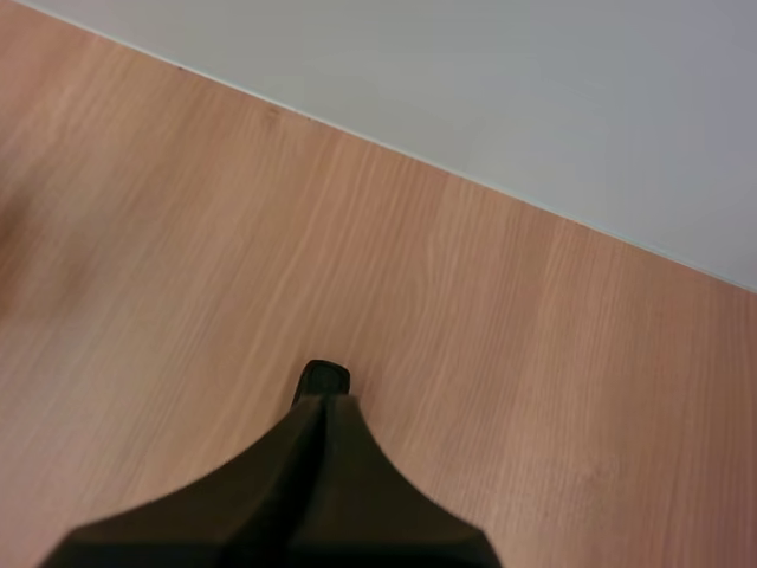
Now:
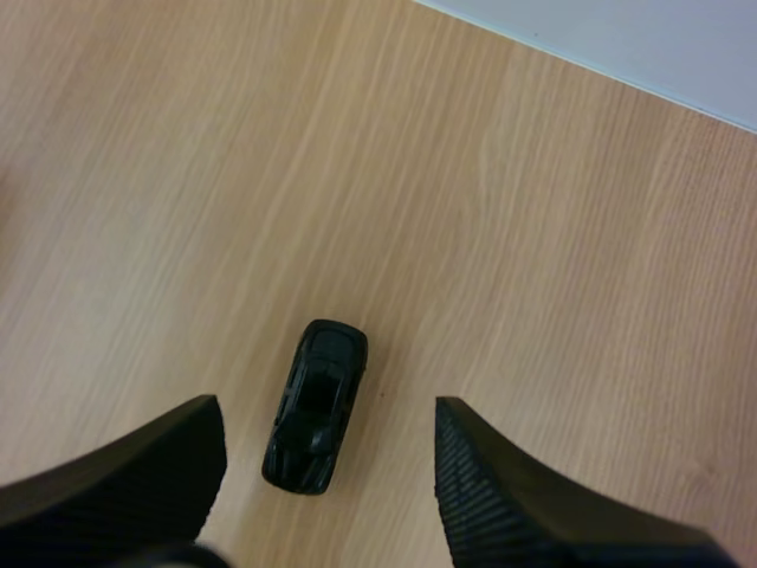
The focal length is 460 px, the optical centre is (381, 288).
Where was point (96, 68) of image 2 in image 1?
[160, 182]
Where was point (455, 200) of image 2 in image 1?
[411, 278]
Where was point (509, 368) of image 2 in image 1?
[451, 397]
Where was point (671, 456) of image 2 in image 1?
[570, 462]
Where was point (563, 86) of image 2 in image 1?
[484, 203]
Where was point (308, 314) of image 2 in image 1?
[307, 355]
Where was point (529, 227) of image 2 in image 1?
[463, 297]
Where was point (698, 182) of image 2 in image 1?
[578, 268]
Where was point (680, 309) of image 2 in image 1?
[571, 355]
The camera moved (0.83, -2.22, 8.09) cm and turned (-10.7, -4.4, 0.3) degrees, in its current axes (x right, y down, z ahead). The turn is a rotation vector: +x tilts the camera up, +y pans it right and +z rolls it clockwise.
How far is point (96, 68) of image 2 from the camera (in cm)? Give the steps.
In image 1: (160, 182)
Lens distortion: small
Corrected for the turn = (160, 182) rotated by (10.7, 4.4, -0.3) degrees = (189, 93)
Shift in x = 189 - 96 = 93 px
Pixels from centre = 189 - 381 = -192 px
Depth = (focal length * move right - pixels from centre * move ahead) / shift = (460 * 0.83 - (-192) * 8.09) / 93 = (381.8 - (-1553.28)) / 93 = 1935.08 / 93 = 20.8 cm
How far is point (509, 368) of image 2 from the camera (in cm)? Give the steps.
In image 1: (451, 397)
Lens distortion: small
Corrected for the turn = (451, 397) rotated by (10.7, 4.4, -0.3) degrees = (486, 310)
Shift in y = 310 - 368 = -58 px
Pixels from centre = 310 - 288 = 22 px
Depth = (focal length * move down - pixels from centre * move ahead) / shift = (460 * (-2.22) - 22 * 8.09) / (-58) = (-1021.2 - 177.98) / (-58) = -1199.18 / (-58) = 20.7 cm
